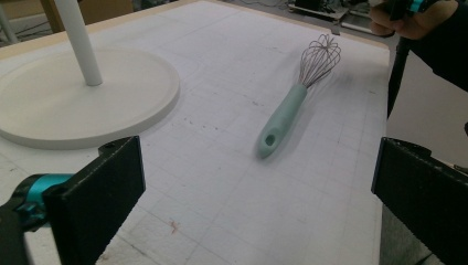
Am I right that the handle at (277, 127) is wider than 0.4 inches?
Yep
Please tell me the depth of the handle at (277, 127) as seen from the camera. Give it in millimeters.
It's 251 millimeters away.
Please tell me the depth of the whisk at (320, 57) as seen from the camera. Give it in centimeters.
46.0 centimeters.
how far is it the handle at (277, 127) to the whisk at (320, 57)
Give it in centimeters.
Just about 27.9 centimeters.
